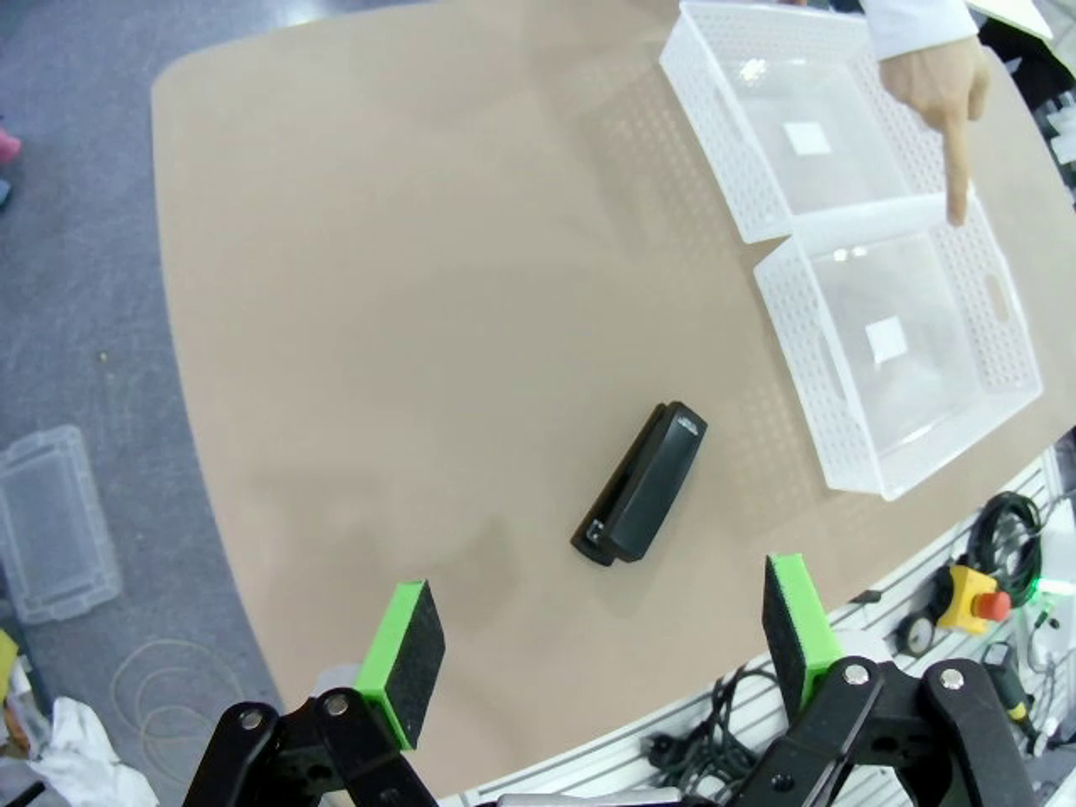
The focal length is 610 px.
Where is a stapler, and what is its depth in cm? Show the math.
Location: (643, 485)
Edge pixels: (597, 562), (693, 413)
Size in pixels = √((693 − 597)² + (562 − 413)²) = 177 px
Actual size ≈ 12.0 cm
Depth = focal length × actual size / size in pixels = 610 × 12.0 / 177 = 41.4 cm
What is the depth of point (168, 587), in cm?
106.9
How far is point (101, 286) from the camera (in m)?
1.122
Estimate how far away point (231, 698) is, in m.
1.067
